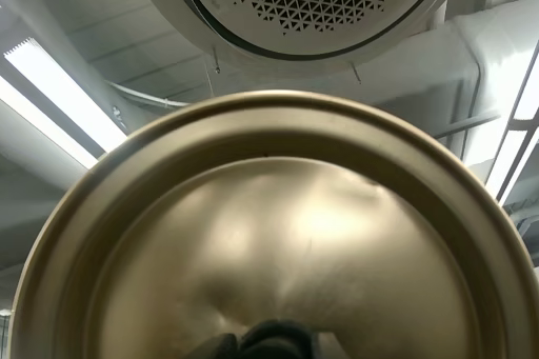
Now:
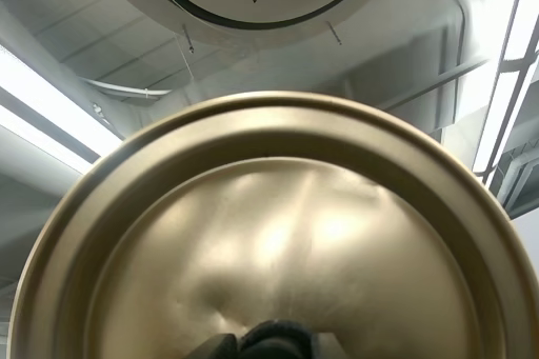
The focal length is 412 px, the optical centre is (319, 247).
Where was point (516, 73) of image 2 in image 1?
[524, 132]
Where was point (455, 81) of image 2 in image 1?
[464, 132]
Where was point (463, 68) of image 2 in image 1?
[474, 121]
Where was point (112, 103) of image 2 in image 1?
[131, 108]
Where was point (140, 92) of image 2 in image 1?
[160, 101]
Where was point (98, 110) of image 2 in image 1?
[117, 112]
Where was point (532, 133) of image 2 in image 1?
[533, 190]
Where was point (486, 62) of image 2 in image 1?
[496, 118]
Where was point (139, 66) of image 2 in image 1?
[162, 77]
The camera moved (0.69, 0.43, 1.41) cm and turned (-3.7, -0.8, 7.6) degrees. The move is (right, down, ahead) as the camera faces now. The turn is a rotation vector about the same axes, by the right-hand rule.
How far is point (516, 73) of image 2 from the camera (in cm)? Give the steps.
Same point in image 1: (524, 132)
Lens distortion: small
Corrected for the turn = (524, 132) rotated by (3.7, 0.8, -7.6) degrees = (517, 74)
Disparity in x = 517 - 516 = 1 px, too small to triangulate
Depth ≈ 191.9 cm
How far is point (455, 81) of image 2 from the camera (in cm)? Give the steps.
Same point in image 1: (464, 132)
Lens distortion: small
Corrected for the turn = (464, 132) rotated by (3.7, 0.8, -7.6) degrees = (455, 83)
Disparity in y = 83 - 81 = 2 px, too small to triangulate
Depth ≈ 243.9 cm
